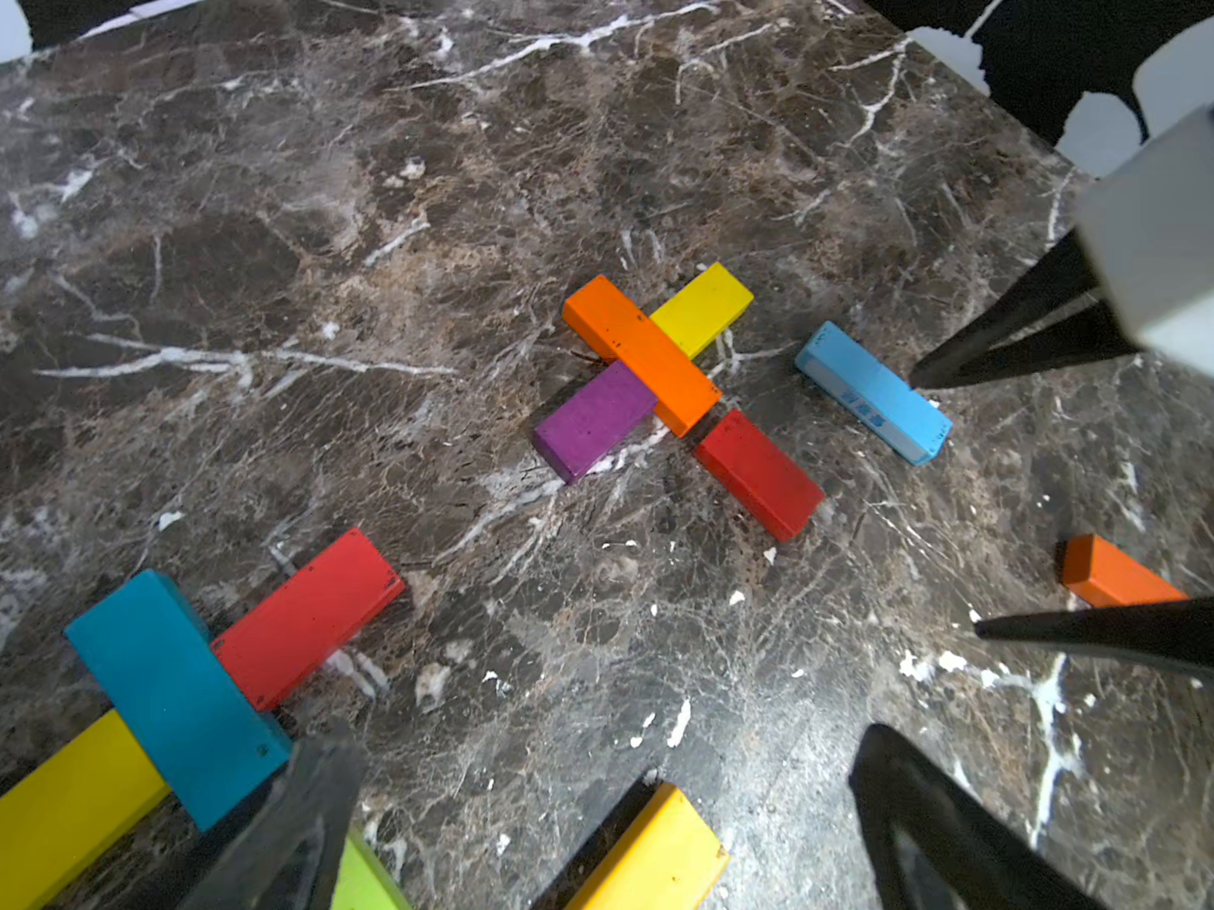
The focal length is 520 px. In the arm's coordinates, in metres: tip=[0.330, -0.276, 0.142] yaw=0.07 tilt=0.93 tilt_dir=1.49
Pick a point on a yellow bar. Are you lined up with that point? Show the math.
Yellow bar: at (24, 832)
Spot straight below the gripper: (536, 732)
Error right in the image ≈ -0.154 m
Error up in the image ≈ -0.023 m
Image right, in the arm's axes = (cos(yaw), sin(yaw)) = (cos(0.07), sin(0.07)) = (0.998, 0.070)
Image up, in the arm's axes = (-sin(yaw), cos(yaw)) = (-0.070, 0.998)
Move = error right · image right + error up · image up = -0.154 · (0.998, 0.070) + (-0.023) · (-0.070, 0.998) = (-0.152, -0.034) m
New position = tip + move = (0.330, -0.276) + (-0.152, -0.034) = (0.178, -0.310) m
Length of the move = √((-0.152)² + (-0.034)²) = 0.156 m
Lined up (within 0.02 m)? 0.156 ≥ 0.02, so no
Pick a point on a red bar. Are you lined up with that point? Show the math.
Red bar: at (306, 618)
Spot straight below the gripper: (536, 732)
Error right in the image ≈ -0.088 m
Error up in the image ≈ 0.037 m
Image right, in the arm's axes = (cos(yaw), sin(yaw)) = (cos(0.07), sin(0.07)) = (0.998, 0.070)
Image up, in the arm's axes = (-sin(yaw), cos(yaw)) = (-0.070, 0.998)
Move = error right · image right + error up · image up = -0.088 · (0.998, 0.070) + 0.037 · (-0.070, 0.998) = (-0.090, 0.031) m
New position = tip + move = (0.330, -0.276) + (-0.090, 0.031) = (0.240, -0.245) m
Length of the move = √((-0.090)² + 0.031²) = 0.095 m
Lined up (within 0.02 m)? 0.095 ≥ 0.02, so no
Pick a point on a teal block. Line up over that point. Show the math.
Teal block: at (178, 694)
Spot straight below the gripper: (536, 732)
Error right in the image ≈ -0.122 m
Error up in the image ≈ 0.013 m
Image right, in the arm's axes = (cos(yaw), sin(yaw)) = (cos(0.07), sin(0.07)) = (0.998, 0.070)
Image up, in the arm's axes = (-sin(yaw), cos(yaw)) = (-0.070, 0.998)
Move = error right · image right + error up · image up = -0.122 · (0.998, 0.070) + 0.013 · (-0.070, 0.998) = (-0.123, 0.004) m
New position = tip + move = (0.330, -0.276) + (-0.123, 0.004) = (0.207, -0.272) m
Length of the move = √((-0.123)² + 0.004²) = 0.123 m
Already lined up (within 0.02 m)? 0.123 ≥ 0.02, so no
